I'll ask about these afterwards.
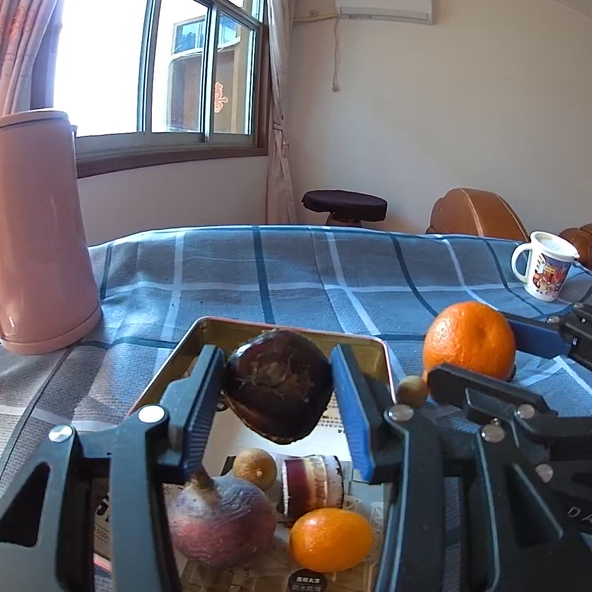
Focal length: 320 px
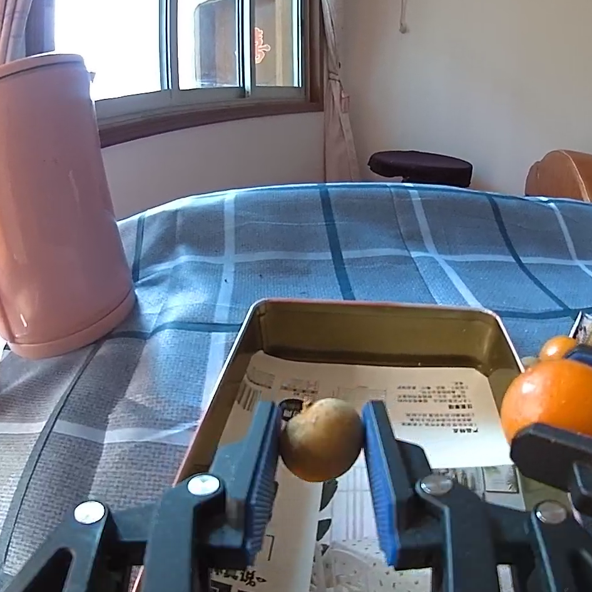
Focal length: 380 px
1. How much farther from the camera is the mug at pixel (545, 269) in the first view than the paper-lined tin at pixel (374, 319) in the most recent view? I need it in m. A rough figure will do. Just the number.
0.15
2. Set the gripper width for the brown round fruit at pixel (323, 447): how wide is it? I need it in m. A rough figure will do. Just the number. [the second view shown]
0.03
